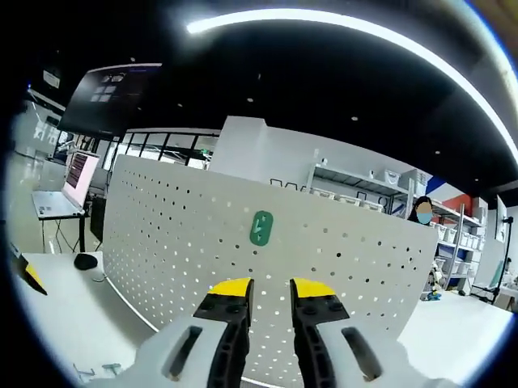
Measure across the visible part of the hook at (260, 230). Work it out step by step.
Actual size ≈ 4.5 cm
Endpoints: (257, 245), (265, 211)
Size in the image = √((265 − 257)² + (245 − 211)²) = 35 px
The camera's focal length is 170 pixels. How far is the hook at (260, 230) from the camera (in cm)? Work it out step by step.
Depth = focal length × actual size / size in the image = 170 × 4.5 / 35 = 21.9 cm
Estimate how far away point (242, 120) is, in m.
2.896
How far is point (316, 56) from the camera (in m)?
1.378
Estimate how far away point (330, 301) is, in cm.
7.2
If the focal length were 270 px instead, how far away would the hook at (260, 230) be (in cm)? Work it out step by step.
Depth = focal length × actual size / size in the image = 270 × 4.5 / 35 = 34.7 cm
